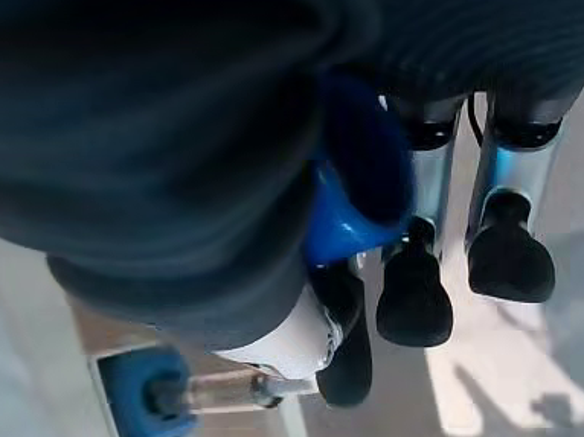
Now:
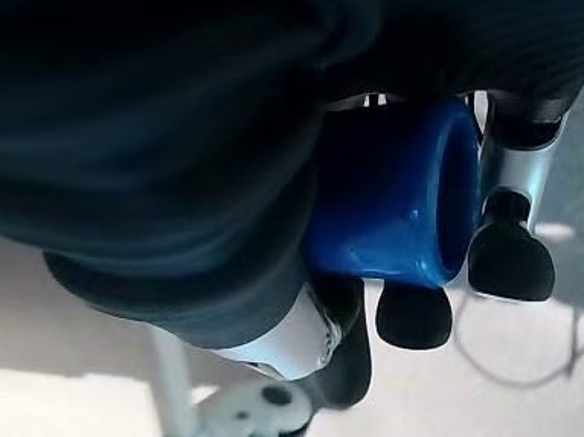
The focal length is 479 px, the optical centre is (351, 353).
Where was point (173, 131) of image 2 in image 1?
on the gripper
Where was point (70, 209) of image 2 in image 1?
on the gripper
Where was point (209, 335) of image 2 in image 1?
on the gripper
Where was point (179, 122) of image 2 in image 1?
on the gripper
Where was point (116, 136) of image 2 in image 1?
on the gripper
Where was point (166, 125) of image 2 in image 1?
on the gripper
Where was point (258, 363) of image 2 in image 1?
on the gripper
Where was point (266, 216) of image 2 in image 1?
on the gripper
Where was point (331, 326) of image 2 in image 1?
on the gripper
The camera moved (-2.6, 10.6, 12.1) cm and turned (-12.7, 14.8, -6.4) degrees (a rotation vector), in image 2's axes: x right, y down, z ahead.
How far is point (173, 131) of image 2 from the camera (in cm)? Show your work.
Same point in image 1: it moves with the camera, so can't triangulate
Estimated depth ~ 5.2 cm
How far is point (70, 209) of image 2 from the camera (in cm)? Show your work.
Same point in image 1: it moves with the camera, so can't triangulate
Estimated depth ~ 5.7 cm
